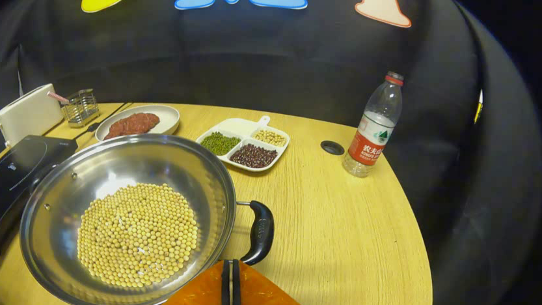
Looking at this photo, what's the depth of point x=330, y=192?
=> 0.346 meters
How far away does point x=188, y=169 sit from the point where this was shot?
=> 0.267 meters
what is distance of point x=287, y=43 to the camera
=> 0.498 meters
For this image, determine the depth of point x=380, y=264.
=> 0.227 meters
